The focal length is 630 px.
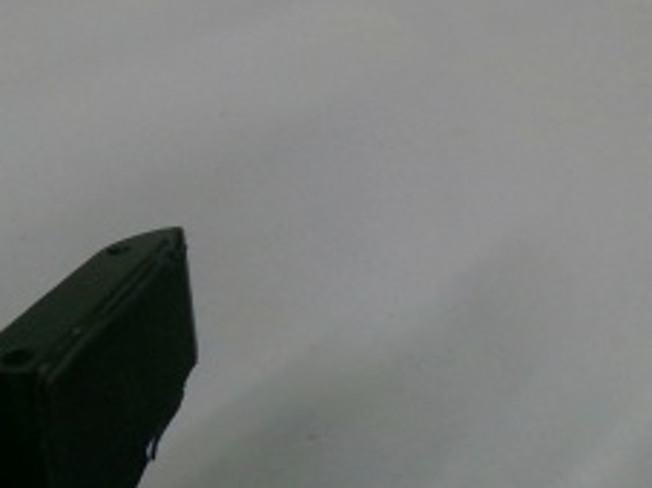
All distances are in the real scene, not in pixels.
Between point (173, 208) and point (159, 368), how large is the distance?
0.082m

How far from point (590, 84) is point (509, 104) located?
0.031 metres

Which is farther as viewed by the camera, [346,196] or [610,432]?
[346,196]

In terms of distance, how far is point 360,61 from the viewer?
0.196 m

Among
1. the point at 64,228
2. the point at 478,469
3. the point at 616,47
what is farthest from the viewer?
the point at 616,47

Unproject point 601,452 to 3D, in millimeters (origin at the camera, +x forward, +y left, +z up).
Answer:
(128, -59, -44)

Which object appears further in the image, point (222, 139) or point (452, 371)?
point (222, 139)

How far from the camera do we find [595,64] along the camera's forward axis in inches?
7.90

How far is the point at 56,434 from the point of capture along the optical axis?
0.064 metres

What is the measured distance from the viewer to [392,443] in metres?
0.129

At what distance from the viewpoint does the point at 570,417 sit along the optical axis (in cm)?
13.2

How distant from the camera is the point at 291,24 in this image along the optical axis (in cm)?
20.5

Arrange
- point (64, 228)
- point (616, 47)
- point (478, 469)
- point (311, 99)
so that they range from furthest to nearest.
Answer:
1. point (616, 47)
2. point (311, 99)
3. point (64, 228)
4. point (478, 469)

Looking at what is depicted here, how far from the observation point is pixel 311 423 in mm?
131

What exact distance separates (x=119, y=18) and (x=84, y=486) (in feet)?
0.557

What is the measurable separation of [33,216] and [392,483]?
10.5 cm

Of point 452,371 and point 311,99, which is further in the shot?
point 311,99

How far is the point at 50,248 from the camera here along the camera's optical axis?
154mm

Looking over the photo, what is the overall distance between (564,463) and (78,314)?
10.2 centimetres

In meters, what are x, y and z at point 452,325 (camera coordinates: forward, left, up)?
(0.145, -0.030, -0.019)

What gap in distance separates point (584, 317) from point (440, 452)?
0.050 meters

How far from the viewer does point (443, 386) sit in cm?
13.6

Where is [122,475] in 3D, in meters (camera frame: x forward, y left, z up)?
(0.076, 0.023, -0.027)
